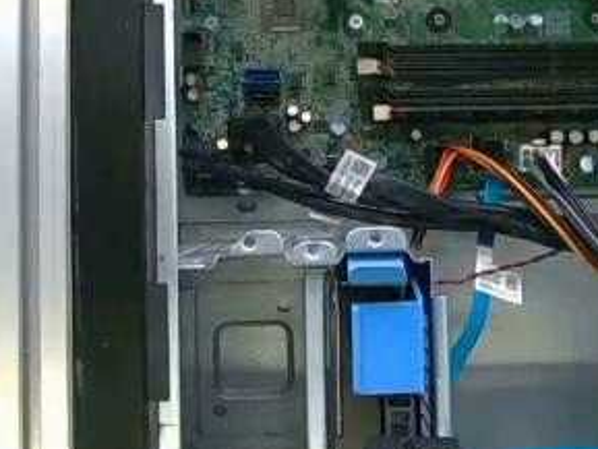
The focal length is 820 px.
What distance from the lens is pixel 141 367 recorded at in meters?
0.223

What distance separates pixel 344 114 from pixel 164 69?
162mm

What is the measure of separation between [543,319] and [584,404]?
0.046m

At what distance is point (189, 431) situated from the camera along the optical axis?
0.394 meters

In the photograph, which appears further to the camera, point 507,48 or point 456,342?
point 507,48

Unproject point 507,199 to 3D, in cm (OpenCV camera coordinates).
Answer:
(8.8, -1.1, 34.2)

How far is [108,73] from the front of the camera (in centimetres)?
22.0

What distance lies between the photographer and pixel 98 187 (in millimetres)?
221

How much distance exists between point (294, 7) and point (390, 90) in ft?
0.197

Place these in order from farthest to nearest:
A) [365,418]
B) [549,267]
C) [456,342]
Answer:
[549,267]
[456,342]
[365,418]

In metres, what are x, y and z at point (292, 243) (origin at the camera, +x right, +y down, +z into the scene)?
(-0.001, 0.005, 0.240)

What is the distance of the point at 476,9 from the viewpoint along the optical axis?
37.5 centimetres

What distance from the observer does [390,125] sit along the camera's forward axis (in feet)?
1.223

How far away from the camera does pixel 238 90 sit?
14.81 inches

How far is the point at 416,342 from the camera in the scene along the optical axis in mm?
238

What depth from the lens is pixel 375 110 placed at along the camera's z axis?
0.354 m

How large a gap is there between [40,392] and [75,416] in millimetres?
188

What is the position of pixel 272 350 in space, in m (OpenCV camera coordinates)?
(-0.012, 0.059, 0.395)

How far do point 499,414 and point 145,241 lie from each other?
0.240 meters

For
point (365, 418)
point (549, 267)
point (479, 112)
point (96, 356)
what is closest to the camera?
point (96, 356)

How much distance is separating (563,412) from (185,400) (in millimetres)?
181

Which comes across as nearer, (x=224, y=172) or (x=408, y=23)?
(x=224, y=172)

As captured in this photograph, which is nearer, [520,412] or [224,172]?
[224,172]
